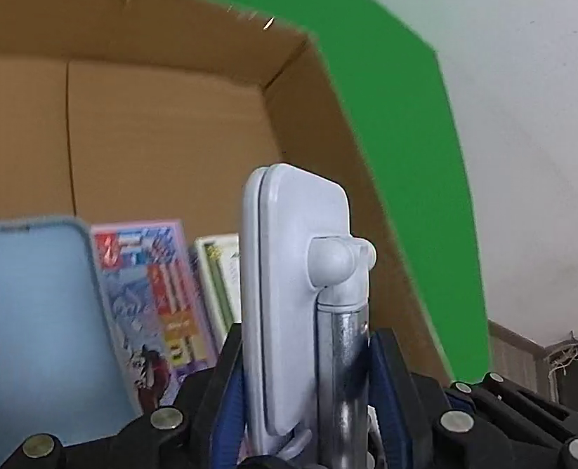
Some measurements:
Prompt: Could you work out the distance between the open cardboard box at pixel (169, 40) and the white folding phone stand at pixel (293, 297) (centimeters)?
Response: 25.6 cm

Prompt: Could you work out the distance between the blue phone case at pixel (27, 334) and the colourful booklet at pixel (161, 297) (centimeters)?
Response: 6.8 cm

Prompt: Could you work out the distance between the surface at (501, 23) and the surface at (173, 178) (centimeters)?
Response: 78.0 cm

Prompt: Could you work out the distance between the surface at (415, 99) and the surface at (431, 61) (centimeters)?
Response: 20.8 cm

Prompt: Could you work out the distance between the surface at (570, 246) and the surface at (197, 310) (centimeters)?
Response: 144.5 cm

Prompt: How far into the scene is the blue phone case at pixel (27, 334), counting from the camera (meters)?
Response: 0.155 m

